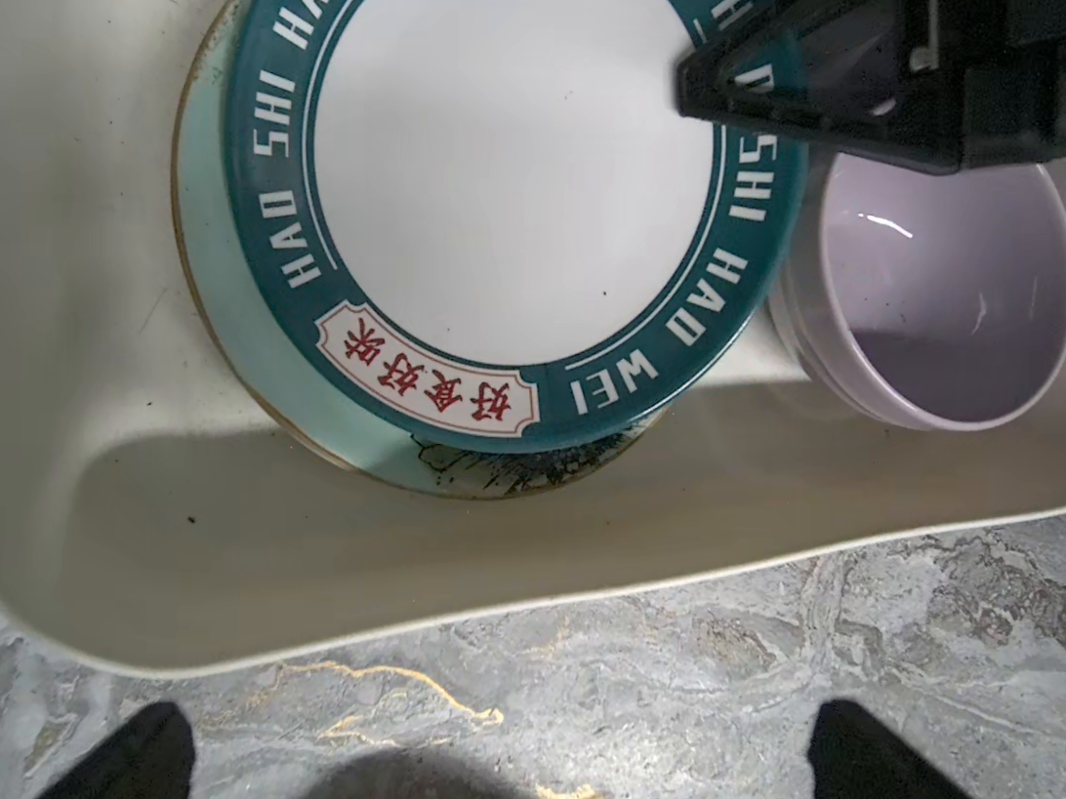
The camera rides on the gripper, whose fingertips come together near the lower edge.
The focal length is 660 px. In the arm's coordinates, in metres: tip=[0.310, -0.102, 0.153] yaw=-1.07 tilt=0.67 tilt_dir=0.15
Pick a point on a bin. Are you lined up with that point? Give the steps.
Bin: at (61, 123)
Where the gripper would land, going straight down: (397, 595)
Gap right in the picture ≈ -0.113 m
Gap up in the picture ≈ 0.146 m
Picture right, in the arm's axes = (cos(yaw), sin(yaw)) = (cos(-1.07), sin(-1.07)) = (0.480, -0.877)
Picture up, in the arm's axes = (-sin(yaw), cos(yaw)) = (0.877, 0.480)
Move = gap right × picture right + gap up × picture up = -0.113 × (0.480, -0.877) + 0.146 × (0.877, 0.480) = (0.074, 0.169) m
New position = tip + move = (0.310, -0.102) + (0.074, 0.169) = (0.384, 0.067) m
Length of the move = √(0.074² + 0.169²) = 0.184 m
Lined up (within 0.02 m)? 0.184 ≥ 0.02, so no
